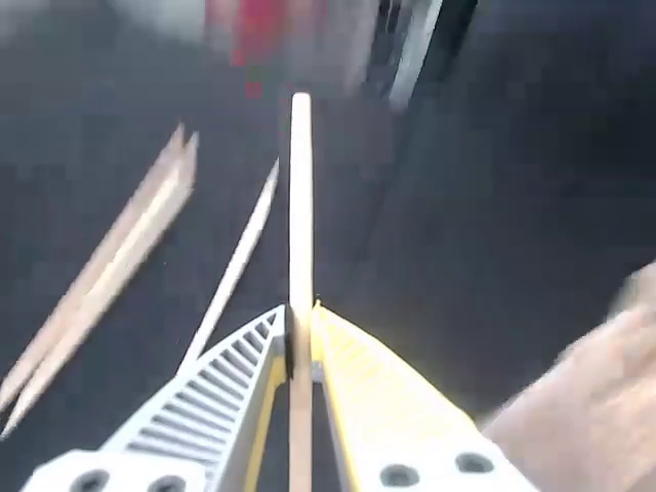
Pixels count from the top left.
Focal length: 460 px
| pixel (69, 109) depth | 43.8 cm |
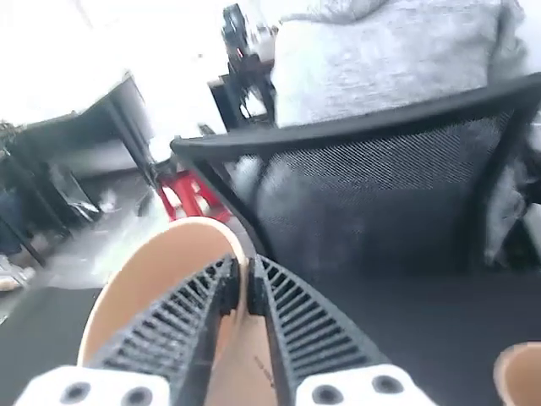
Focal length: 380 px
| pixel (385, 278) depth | 46.9 cm |
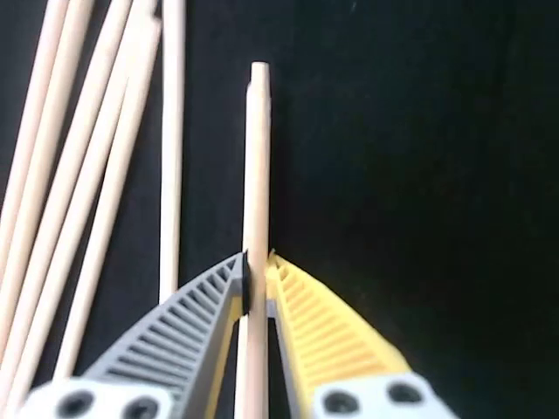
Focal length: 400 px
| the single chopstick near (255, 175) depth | 14.6 cm |
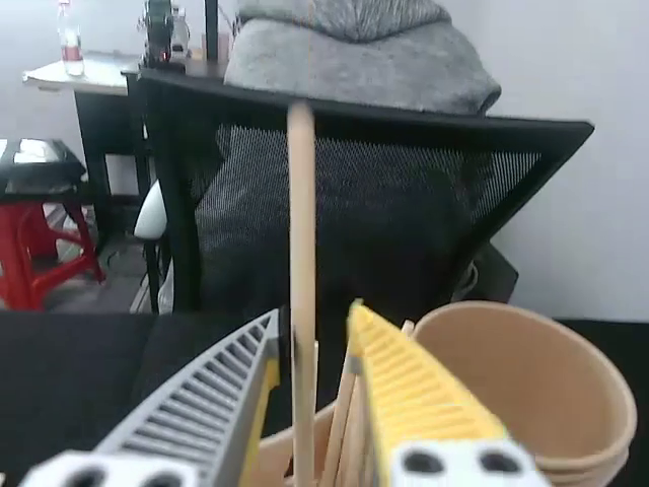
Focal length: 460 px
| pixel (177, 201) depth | 52.7 cm |
